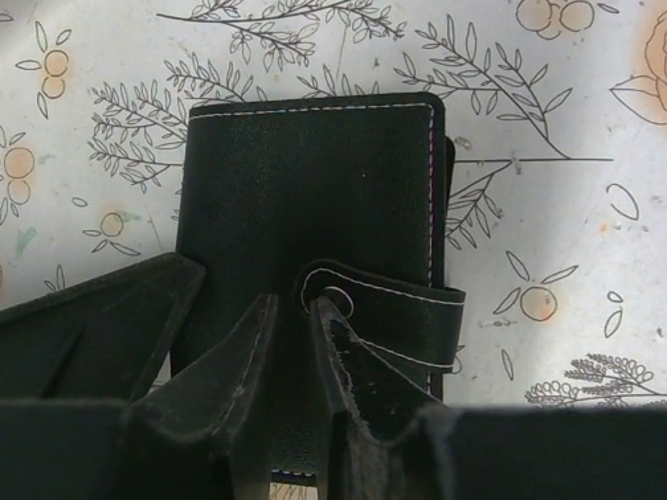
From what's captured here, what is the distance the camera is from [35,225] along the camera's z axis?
0.619ft

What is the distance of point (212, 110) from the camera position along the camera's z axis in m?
0.169

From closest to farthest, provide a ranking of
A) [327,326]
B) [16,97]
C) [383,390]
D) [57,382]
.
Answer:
[383,390] < [327,326] < [57,382] < [16,97]

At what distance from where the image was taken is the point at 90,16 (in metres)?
0.181

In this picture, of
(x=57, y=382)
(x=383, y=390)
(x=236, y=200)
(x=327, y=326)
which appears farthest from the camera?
(x=236, y=200)

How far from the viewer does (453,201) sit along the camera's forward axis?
15.9 centimetres

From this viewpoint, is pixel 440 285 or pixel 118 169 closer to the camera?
pixel 440 285

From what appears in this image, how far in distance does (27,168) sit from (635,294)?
0.622 ft

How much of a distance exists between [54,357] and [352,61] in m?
0.114

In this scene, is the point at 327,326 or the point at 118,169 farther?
the point at 118,169

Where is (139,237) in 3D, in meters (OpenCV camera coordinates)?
(-0.062, -0.004, 0.180)

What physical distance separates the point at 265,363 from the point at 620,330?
0.323 feet

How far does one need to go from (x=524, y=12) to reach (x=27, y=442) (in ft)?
0.517

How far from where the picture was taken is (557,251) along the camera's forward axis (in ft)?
0.505

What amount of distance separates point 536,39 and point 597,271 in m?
0.063

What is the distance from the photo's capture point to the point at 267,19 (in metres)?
0.168

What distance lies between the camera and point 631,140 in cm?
14.9

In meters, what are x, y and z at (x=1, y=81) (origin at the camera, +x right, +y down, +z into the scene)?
(-0.115, -0.059, 0.189)

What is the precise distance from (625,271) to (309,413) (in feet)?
0.300

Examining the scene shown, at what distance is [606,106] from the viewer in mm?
150

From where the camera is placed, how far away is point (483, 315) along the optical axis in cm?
15.9

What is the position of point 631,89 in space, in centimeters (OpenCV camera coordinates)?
(7.5, -4.1, 14.9)

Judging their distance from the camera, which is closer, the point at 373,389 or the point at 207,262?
the point at 373,389
